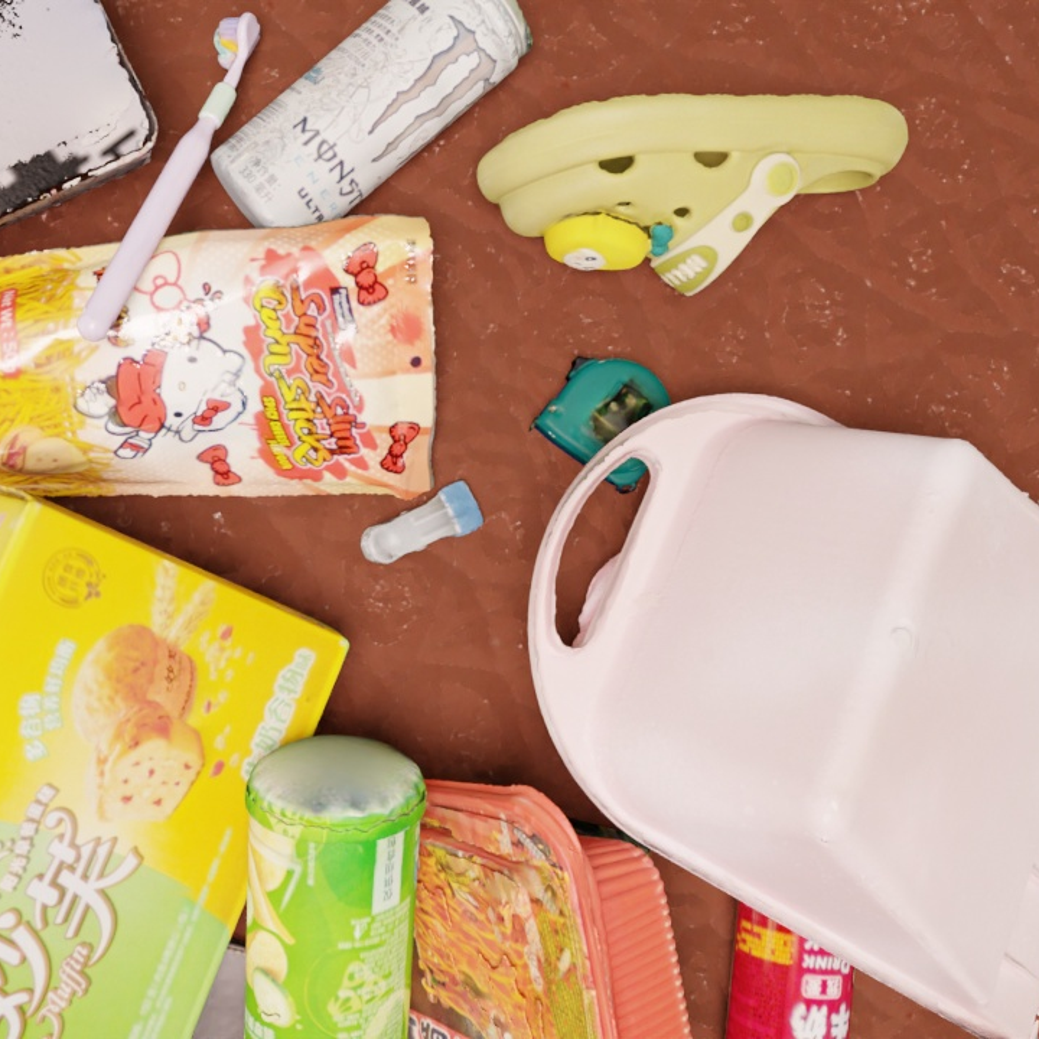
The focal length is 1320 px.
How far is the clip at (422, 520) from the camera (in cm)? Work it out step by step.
Edge pixels: (365, 558), (475, 498)
True span across the line of sight ~ 5.8 cm
Span in the image = sqrt((475 - 365)**2 + (558 - 498)**2) = 125 px
Depth = focal length * true span / span in the image = 1320 * 5.8 / 125 = 61.2 cm
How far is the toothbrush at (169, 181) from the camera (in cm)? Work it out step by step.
Edge pixels: (252, 12), (93, 341)
True span across the line of sight ~ 15.5 cm
Span in the image = sqrt((252 - 93)**2 + (341 - 12)**2) = 365 px
Depth = focal length * true span / span in the image = 1320 * 15.5 / 365 = 56.1 cm
